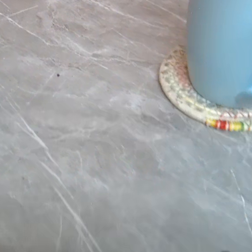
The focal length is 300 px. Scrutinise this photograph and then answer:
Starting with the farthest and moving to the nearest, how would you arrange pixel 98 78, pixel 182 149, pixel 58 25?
pixel 58 25 → pixel 98 78 → pixel 182 149

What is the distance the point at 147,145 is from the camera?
220mm

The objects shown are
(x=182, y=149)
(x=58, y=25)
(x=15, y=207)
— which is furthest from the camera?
(x=58, y=25)

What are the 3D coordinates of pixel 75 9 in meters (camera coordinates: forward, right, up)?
(0.341, -0.062, 0.130)

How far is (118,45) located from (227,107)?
118 mm

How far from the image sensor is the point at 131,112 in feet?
0.784

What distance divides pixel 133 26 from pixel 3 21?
15.1 cm

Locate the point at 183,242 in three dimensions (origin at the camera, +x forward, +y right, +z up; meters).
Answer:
(0.180, 0.029, -0.060)

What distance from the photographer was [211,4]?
18.0cm

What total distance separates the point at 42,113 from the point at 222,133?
0.448 feet

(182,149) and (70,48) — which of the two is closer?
(182,149)

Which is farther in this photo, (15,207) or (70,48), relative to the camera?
(70,48)

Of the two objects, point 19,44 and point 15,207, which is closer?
point 15,207

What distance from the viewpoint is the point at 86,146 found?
217 mm

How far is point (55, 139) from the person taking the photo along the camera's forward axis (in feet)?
0.718

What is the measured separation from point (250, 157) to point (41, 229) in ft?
0.469

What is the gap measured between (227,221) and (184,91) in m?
0.096

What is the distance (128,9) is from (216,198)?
22.5 cm

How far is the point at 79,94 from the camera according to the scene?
0.822 feet

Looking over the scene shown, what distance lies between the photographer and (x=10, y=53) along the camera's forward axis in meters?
0.283

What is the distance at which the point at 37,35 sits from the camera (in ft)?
1.002

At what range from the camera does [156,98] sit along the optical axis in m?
0.250

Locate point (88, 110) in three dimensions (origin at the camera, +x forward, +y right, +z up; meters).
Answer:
(0.239, -0.032, 0.013)
